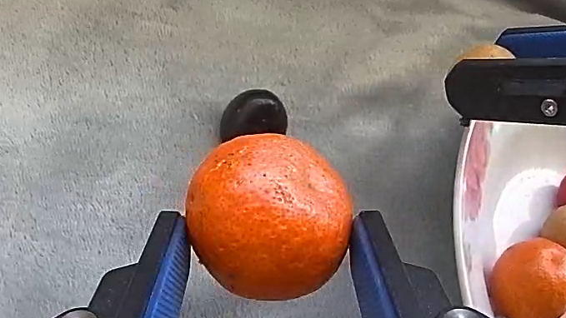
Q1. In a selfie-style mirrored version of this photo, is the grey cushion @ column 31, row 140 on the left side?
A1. no

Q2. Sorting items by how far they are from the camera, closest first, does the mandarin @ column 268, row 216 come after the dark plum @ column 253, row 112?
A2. no

